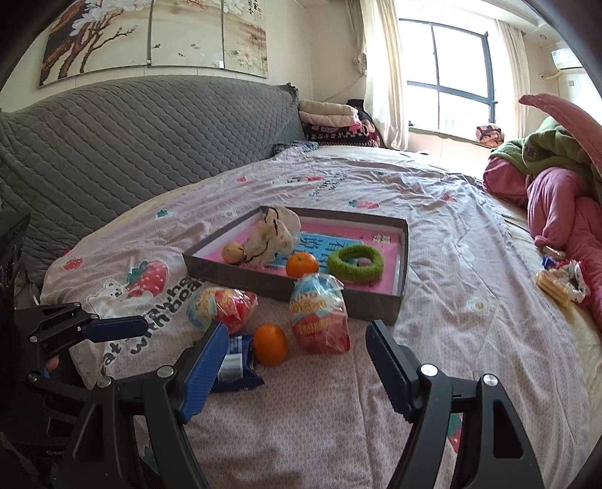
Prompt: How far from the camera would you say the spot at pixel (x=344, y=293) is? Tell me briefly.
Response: Somewhere near 8.8 inches.

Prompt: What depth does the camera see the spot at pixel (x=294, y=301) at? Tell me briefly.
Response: Roughly 7.8 inches from the viewpoint.

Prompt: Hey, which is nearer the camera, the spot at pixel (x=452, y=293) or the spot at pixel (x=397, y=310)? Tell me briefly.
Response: The nearer one is the spot at pixel (x=397, y=310).

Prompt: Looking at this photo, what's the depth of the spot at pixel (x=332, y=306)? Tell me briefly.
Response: Close to 7.4 inches.

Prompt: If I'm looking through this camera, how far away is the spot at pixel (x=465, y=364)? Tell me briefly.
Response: Estimated at 6.4 inches.

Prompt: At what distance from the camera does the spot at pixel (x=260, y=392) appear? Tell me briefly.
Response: About 6.8 inches.

